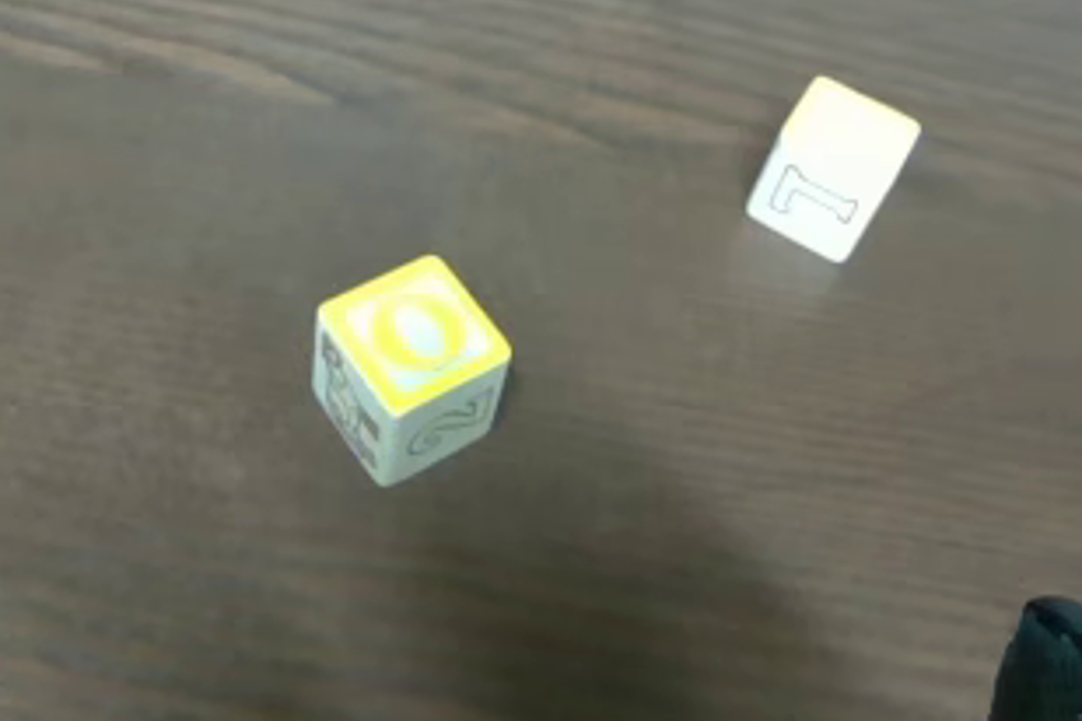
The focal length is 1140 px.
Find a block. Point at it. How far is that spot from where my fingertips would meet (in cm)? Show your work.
Where the fingertips would meet: pixel (457, 655), depth ≈ 9.5 cm
Block: pixel (407, 344), depth ≈ 22.8 cm
Forward = object depth - fingertip depth = 22.8 - 9.5 = 13.3 cm
Right of the fingertips ≈ -1.1 cm
Down from the fingertips ≈ -1.5 cm
Straight-line distance = sqrt(forward^2 + right^2 + down^2) = sqrt(13.3^2 + (-1.1)^2 + (-1.5)^2) = 13.4 cm
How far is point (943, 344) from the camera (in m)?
0.287
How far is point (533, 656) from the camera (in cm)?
22.0
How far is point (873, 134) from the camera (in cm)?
28.8
